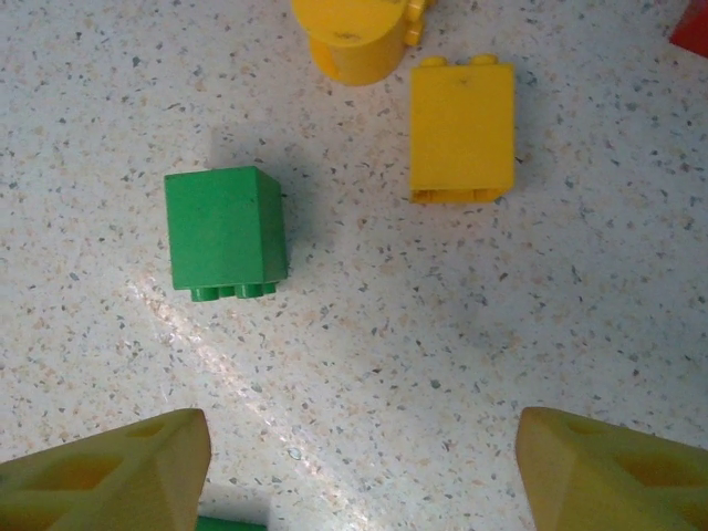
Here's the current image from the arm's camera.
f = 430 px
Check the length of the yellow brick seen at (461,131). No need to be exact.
roughly 47mm
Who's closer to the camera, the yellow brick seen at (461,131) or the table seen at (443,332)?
the yellow brick
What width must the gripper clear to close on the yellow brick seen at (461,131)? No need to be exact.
roughly 32mm
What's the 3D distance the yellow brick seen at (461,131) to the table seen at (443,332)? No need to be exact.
roughly 74mm
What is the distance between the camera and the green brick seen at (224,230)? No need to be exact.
roughly 141mm
